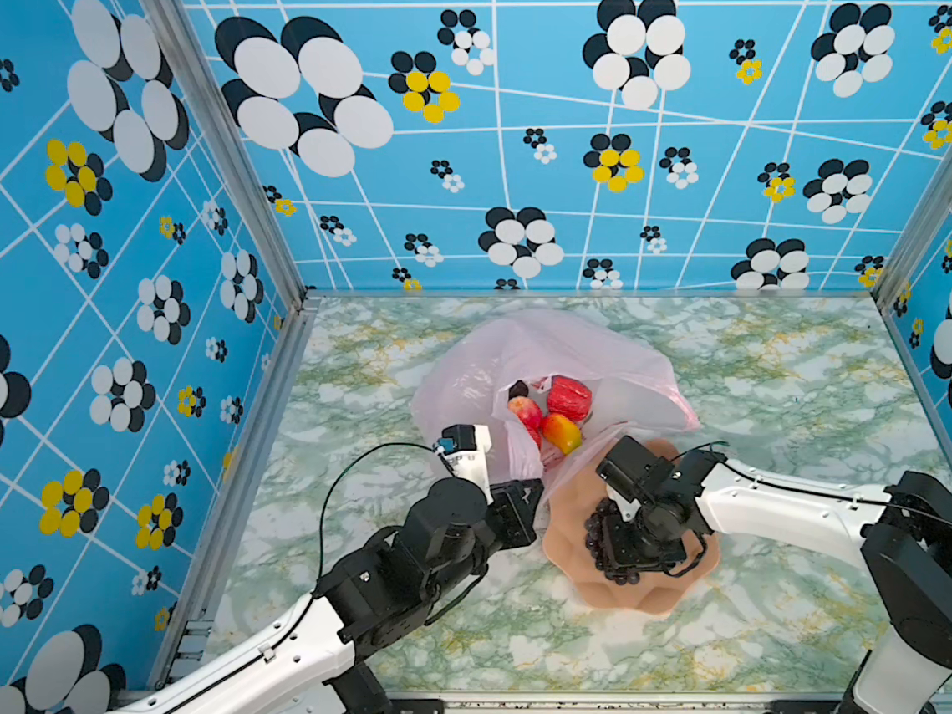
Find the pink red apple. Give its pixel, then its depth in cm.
(523, 408), 99.6 cm
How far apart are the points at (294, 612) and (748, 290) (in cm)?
104.0
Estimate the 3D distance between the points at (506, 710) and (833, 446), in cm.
64.2
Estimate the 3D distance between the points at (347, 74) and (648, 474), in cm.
72.8
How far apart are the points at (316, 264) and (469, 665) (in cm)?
79.9
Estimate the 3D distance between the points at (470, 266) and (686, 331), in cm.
44.1
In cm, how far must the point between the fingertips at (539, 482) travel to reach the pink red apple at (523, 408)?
24.9
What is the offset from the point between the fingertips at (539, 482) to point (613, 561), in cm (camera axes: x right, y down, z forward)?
9.1, 9.8, 0.5
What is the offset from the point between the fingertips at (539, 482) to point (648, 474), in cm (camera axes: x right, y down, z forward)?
12.7, -1.9, -4.5
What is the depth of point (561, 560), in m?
0.871
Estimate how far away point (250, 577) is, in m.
0.881
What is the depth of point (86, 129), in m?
0.726
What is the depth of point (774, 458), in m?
0.994
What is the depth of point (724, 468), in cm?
63.0
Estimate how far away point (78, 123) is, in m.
0.715
